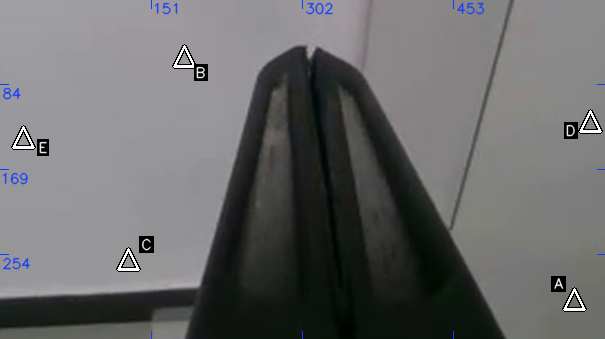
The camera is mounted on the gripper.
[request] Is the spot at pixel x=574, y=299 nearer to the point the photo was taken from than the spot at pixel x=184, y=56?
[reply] yes
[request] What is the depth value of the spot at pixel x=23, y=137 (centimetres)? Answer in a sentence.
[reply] It's about 63.3 centimeters away.
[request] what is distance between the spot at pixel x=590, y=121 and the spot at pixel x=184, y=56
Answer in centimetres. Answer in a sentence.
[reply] I get 33.3 centimeters.
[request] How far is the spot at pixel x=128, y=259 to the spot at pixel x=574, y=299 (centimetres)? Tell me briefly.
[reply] Roughly 45.1 centimeters in a straight line.
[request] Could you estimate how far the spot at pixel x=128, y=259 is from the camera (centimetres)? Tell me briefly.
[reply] Roughly 77.3 centimeters.
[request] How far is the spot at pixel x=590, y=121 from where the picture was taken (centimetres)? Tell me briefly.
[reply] About 38.1 centimeters from the camera.
